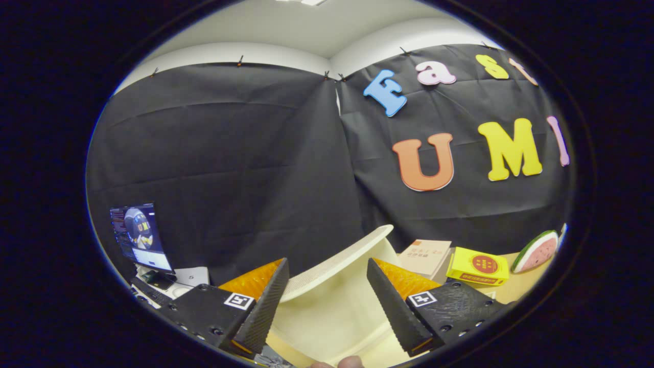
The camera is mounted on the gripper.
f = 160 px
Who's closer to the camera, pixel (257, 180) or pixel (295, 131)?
pixel (257, 180)
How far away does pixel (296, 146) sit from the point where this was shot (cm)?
82.2
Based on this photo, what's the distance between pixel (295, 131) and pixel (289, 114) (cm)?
11.9
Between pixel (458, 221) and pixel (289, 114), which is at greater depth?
pixel (289, 114)
